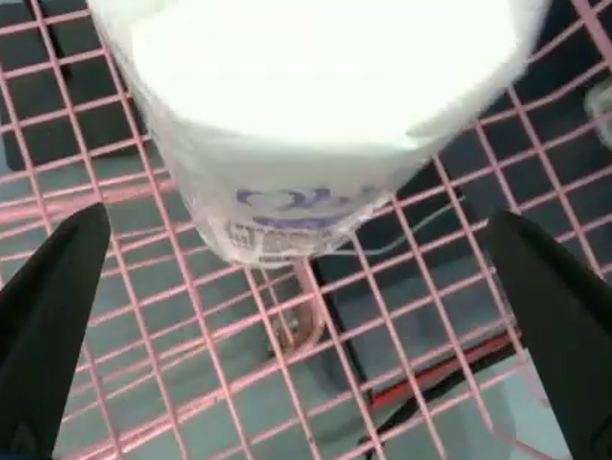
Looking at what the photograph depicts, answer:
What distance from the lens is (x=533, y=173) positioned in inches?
14.84

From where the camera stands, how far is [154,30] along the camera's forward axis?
0.070m

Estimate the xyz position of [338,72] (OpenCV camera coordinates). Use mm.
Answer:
(4, -22, 70)

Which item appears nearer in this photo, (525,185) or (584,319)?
(584,319)

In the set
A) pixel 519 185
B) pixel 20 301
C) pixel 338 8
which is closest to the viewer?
pixel 338 8

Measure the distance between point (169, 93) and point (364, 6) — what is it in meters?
0.031

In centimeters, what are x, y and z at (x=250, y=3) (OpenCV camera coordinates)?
(-0.8, -3.0, 6.6)

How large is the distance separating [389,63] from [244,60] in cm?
2.0

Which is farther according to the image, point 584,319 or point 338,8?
point 584,319

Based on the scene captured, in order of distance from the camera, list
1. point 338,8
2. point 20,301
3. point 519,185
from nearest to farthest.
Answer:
point 338,8, point 20,301, point 519,185

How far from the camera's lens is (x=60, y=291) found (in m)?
0.098

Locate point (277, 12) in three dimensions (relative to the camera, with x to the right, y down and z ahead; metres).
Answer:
(-0.004, -0.029, 0.066)

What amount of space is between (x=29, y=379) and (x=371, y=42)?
0.256 ft

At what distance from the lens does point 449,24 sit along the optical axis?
0.228ft

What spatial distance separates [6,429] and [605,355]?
9.8cm

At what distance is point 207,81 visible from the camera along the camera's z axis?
0.072 metres

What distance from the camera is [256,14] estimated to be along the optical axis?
0.067 metres

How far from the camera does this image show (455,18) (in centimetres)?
6.9

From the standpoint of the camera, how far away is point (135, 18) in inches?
2.74

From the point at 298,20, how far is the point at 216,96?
0.054 ft

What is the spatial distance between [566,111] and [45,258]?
0.406 m

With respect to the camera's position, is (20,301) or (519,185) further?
(519,185)

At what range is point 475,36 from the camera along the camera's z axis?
71mm
